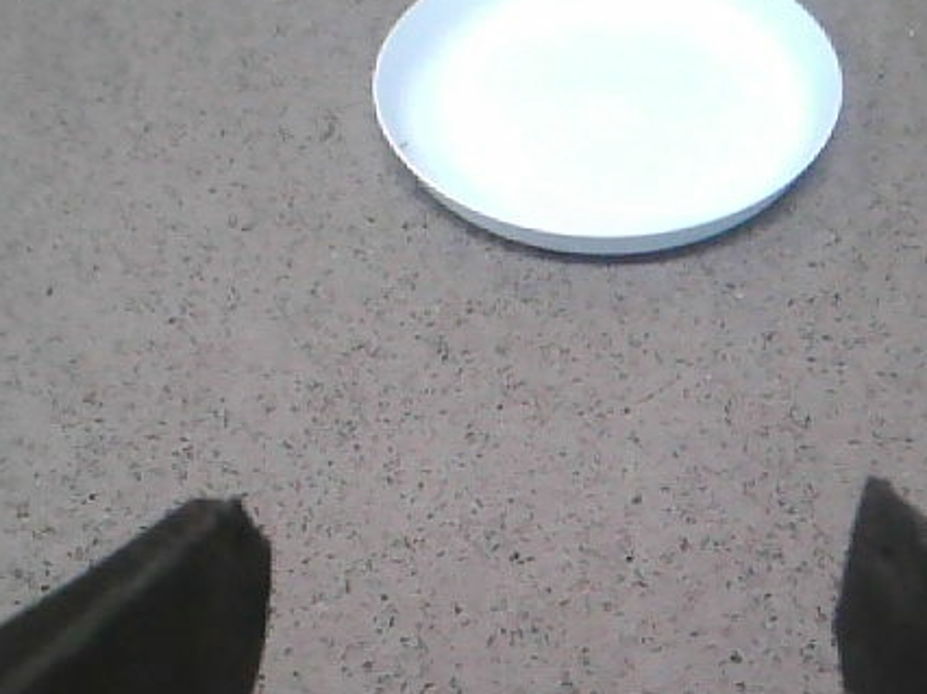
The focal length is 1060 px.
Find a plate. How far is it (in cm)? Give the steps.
Pixel: (601, 96)
Opposite edges: (375, 97), (841, 97)
Apparent size = 841 - 375 = 466 px
True size ≈ 18.1 cm
Distance from the camera = focal length * true size / apparent size = 1060 * 18.1 / 466 = 41.2 cm
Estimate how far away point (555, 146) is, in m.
0.424
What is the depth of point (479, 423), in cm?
34.3
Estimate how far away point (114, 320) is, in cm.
37.3
